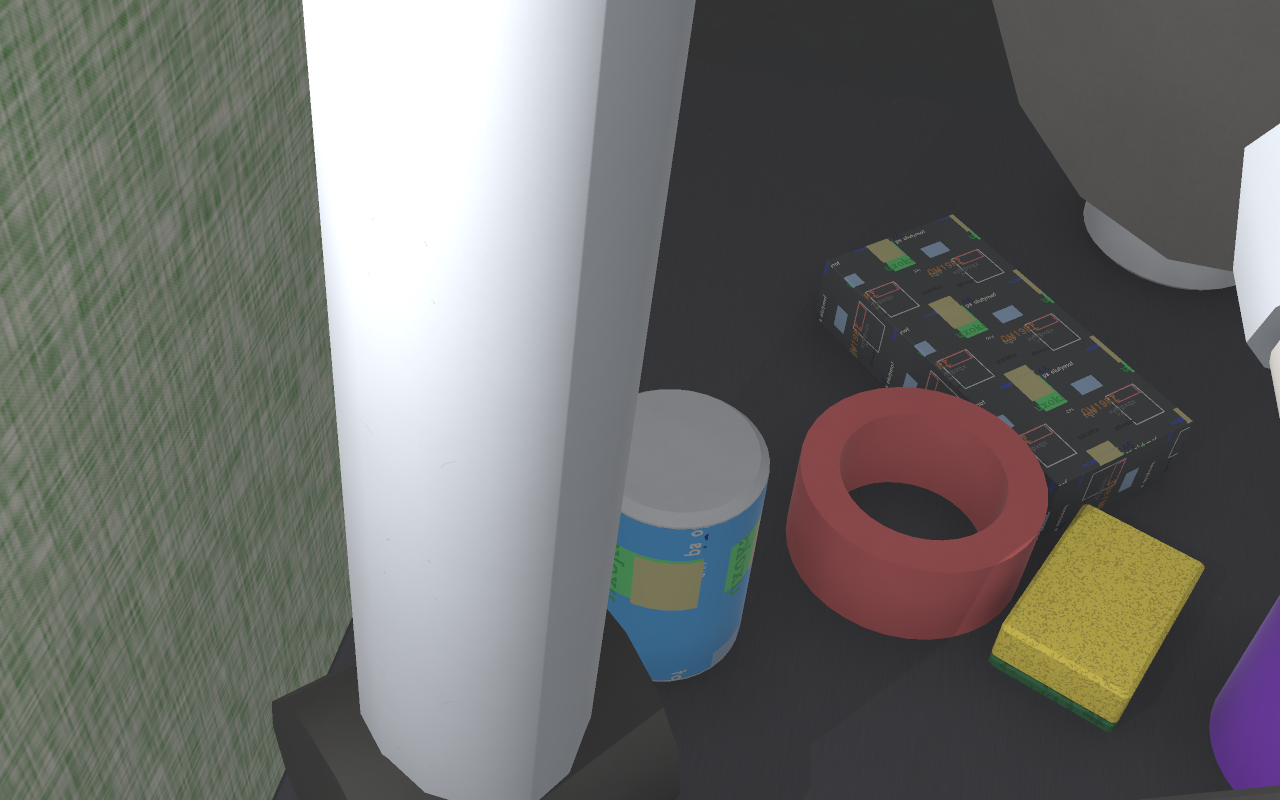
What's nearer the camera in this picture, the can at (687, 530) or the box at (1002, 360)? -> The can.
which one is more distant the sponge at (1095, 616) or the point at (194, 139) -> The point at (194, 139).
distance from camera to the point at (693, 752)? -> About 60.7 cm.
